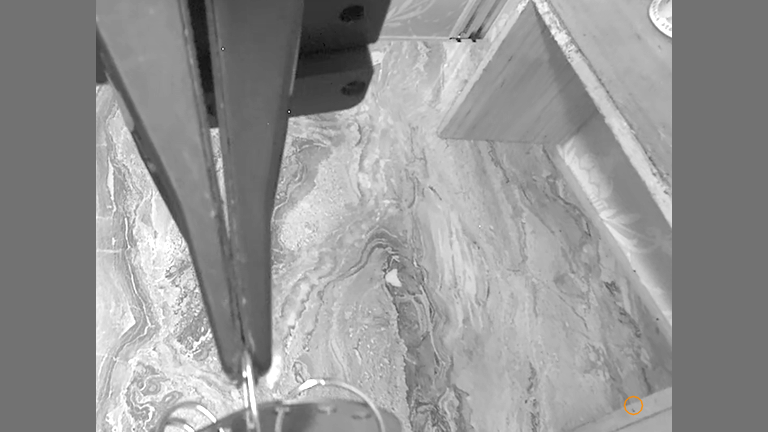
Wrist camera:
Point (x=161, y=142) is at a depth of 4.0 inches.
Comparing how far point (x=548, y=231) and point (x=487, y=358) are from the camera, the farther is point (x=548, y=231).
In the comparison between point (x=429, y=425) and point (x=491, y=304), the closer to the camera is point (x=429, y=425).
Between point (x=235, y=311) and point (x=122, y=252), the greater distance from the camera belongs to point (x=122, y=252).
